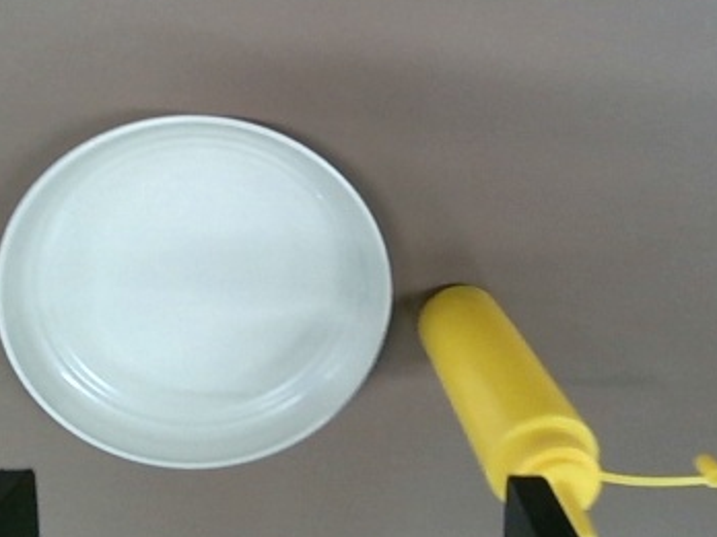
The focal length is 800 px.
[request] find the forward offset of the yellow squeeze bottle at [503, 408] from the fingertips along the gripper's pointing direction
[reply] ~174 millimetres
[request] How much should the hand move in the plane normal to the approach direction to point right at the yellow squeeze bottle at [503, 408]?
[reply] Right by 86 millimetres and down by 49 millimetres
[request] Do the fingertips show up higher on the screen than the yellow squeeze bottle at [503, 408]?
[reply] No
